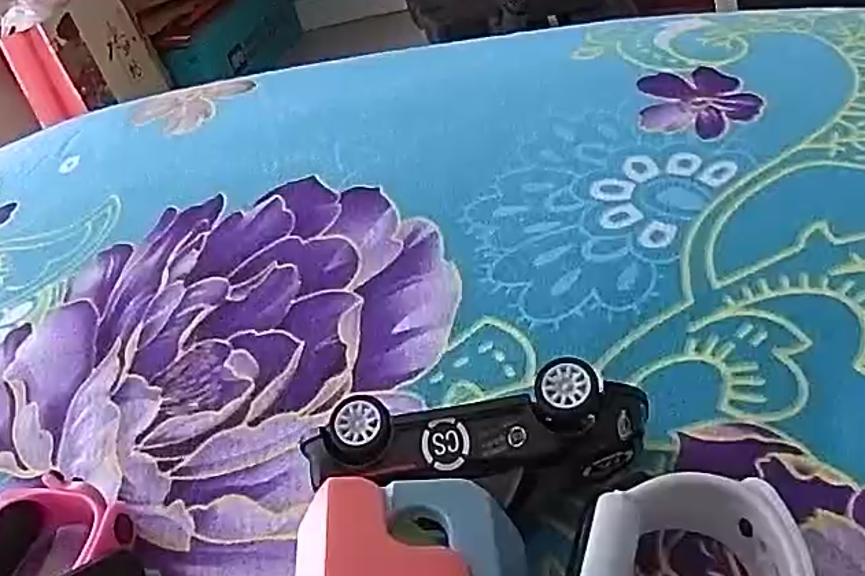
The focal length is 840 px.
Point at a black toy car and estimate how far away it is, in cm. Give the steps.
Location: (570, 431)
Endpoints: (312, 470), (647, 411)
Apparent size = √((647 − 312)² + (470 − 411)²) = 340 px
Actual size ≈ 6.9 cm
Depth = focal length × actual size ÷ apparent size = 840 × 6.9 ÷ 340 = 17.0 cm
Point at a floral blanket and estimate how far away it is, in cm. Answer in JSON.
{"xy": [776, 221], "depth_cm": 21.4}
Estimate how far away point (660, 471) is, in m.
0.181
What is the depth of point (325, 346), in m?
0.245
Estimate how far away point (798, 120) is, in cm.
23.7
